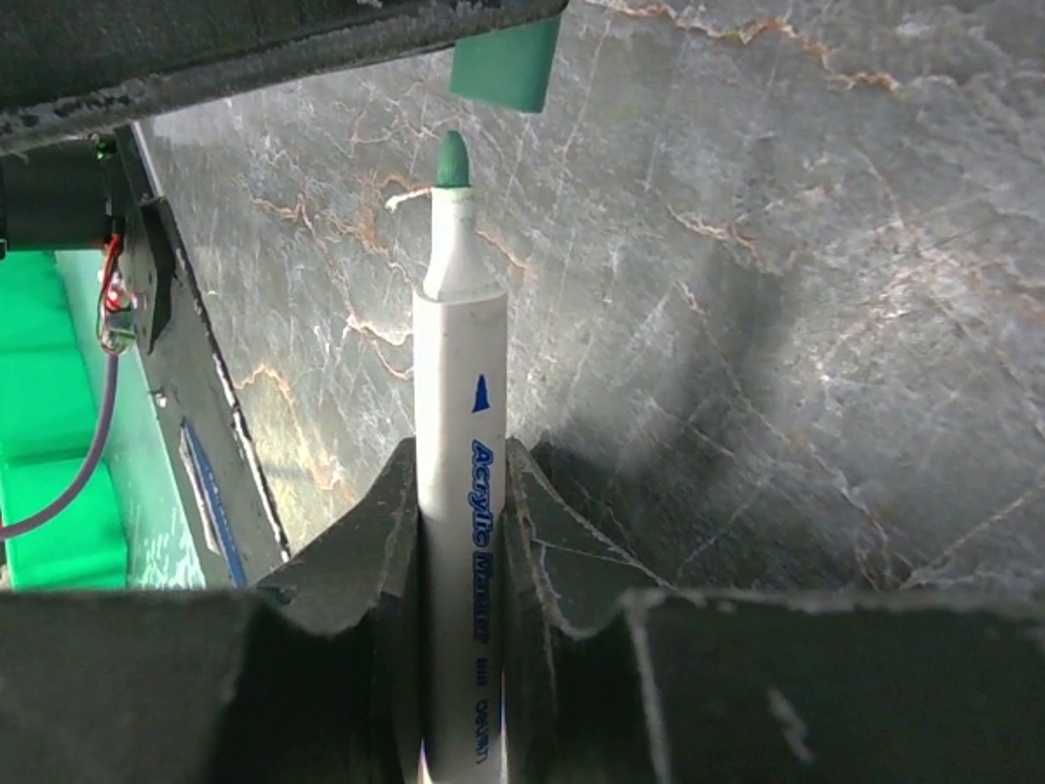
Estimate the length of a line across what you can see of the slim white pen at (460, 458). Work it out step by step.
True span ≈ 1.2 cm
Endpoints: (417, 458), (504, 458)
Span in pixels = 504 - 417 = 87 px
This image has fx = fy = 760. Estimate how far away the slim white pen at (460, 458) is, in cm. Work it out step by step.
Depth = focal length · true span / span in pixels = 760 · 1.2 / 87 = 10.5 cm
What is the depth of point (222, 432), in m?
0.336
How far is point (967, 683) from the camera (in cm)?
3.2
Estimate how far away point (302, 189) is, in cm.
23.0
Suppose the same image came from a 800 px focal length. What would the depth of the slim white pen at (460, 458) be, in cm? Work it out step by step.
Depth = focal length · true span / span in pixels = 800 · 1.2 / 87 = 11.0 cm
